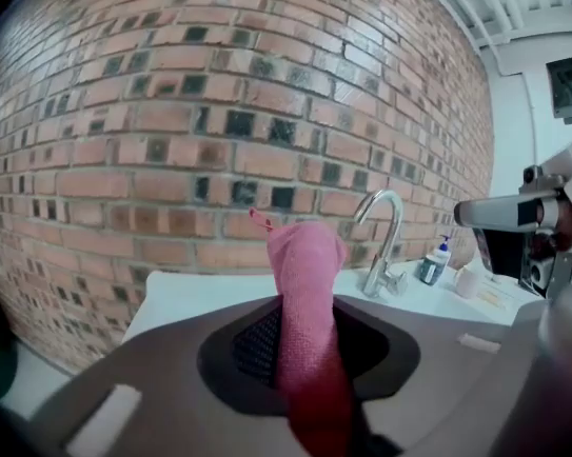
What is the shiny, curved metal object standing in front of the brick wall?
A faucet
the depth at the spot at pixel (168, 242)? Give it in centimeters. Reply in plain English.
Approximately 27.6 cm.
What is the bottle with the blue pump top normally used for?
It is normally used for dispensing a liquid such as soap.
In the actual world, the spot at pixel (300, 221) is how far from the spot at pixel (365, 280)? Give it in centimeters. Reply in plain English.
roughly 24.7 cm
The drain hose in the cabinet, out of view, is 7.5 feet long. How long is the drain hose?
7.5 feet
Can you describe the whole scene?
A gripper holds up a pink cloth in front of a white sink area. Behind it is a brick wall with some darker bricks, and a curved metal tap stands by the sink. On the right are a pump bottle, a mug and part of some mechanical equipment.
